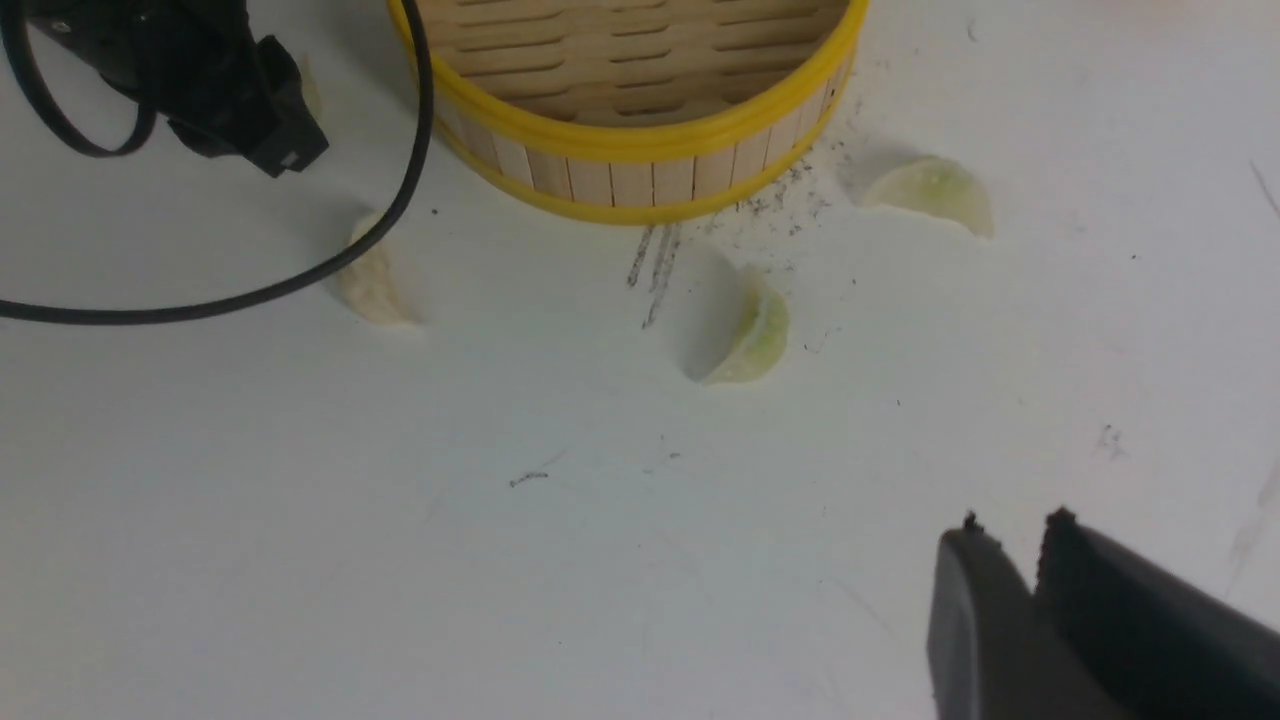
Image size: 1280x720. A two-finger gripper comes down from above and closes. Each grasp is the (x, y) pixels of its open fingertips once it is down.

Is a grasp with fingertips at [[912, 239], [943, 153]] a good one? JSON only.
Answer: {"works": true}

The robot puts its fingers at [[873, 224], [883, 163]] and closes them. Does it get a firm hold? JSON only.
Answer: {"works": true}

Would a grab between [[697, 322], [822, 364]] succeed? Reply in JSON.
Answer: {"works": true}

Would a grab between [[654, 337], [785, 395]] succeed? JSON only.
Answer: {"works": false, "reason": "slips"}

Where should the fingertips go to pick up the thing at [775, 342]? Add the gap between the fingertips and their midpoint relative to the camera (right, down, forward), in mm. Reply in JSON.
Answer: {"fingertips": [[714, 315], [811, 346]], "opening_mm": 45, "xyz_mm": [47, -21, 408]}

